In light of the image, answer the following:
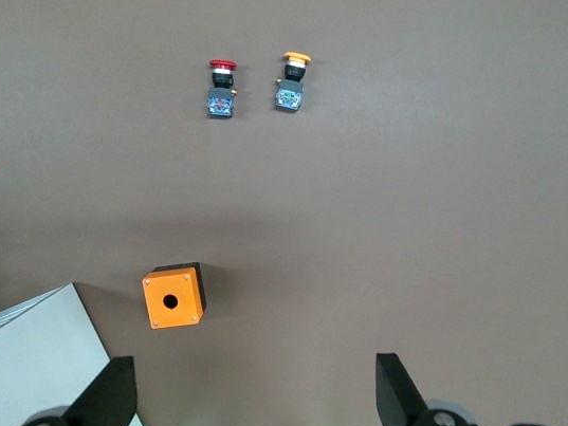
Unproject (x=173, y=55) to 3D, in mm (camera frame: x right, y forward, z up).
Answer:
(-163, 602, 233)

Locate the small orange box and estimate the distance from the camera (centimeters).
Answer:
[176, 297], 59.5 centimeters

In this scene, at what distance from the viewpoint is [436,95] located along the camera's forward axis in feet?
1.99

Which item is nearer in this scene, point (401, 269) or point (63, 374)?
point (63, 374)

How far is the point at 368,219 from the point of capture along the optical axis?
640 mm

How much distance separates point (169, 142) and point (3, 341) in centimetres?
33.7

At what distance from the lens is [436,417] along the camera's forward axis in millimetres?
106

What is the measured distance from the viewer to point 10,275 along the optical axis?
0.66 metres

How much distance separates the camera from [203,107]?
614 millimetres

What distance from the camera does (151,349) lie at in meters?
0.68

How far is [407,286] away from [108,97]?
0.55 metres

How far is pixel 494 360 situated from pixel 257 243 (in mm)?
440

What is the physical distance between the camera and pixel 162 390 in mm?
692

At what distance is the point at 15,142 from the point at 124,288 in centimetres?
28.1

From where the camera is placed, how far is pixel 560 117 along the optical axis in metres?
0.61

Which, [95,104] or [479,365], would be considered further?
[479,365]

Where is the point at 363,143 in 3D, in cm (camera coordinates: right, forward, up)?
(12.0, 62.1, 10.6)

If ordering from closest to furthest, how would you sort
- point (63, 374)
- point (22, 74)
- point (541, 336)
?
point (63, 374)
point (22, 74)
point (541, 336)
